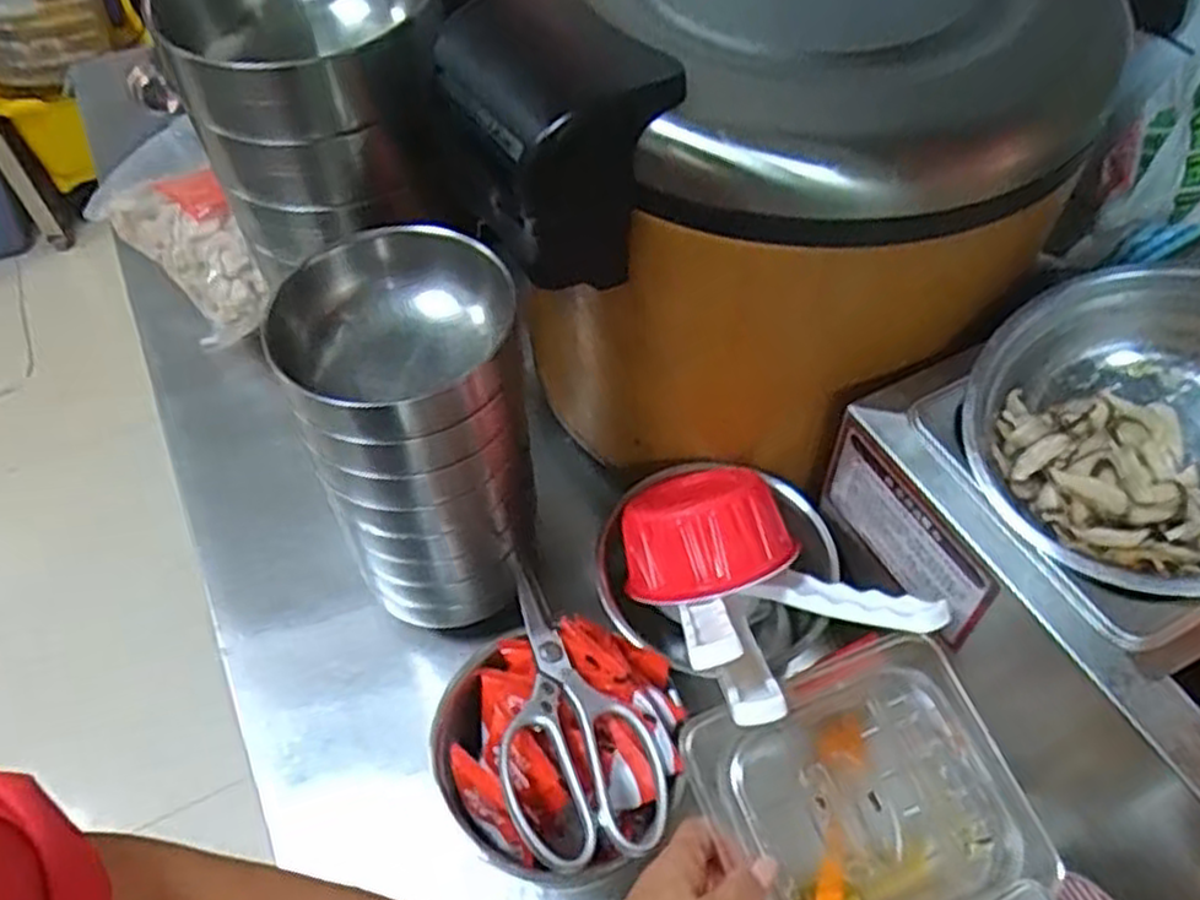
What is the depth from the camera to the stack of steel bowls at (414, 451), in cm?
59.3
